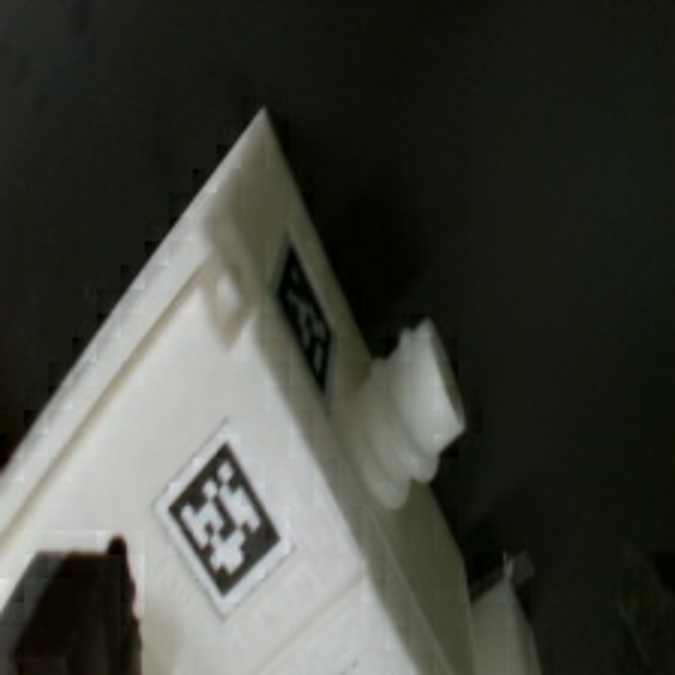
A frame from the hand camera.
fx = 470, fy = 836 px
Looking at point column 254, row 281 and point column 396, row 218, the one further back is point column 396, row 218.
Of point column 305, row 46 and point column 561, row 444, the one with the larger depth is point column 561, row 444.
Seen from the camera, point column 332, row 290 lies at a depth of 153 millimetres.
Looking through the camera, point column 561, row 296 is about 155 millimetres away.
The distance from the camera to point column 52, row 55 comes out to 146 millimetres.
